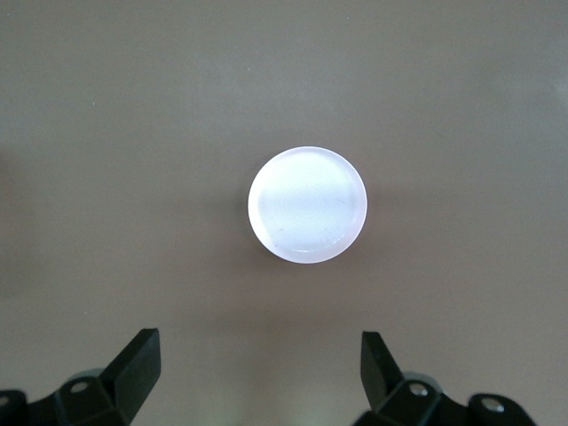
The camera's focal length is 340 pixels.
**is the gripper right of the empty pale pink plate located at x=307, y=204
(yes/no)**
no

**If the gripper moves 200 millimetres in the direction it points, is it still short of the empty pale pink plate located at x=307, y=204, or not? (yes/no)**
yes

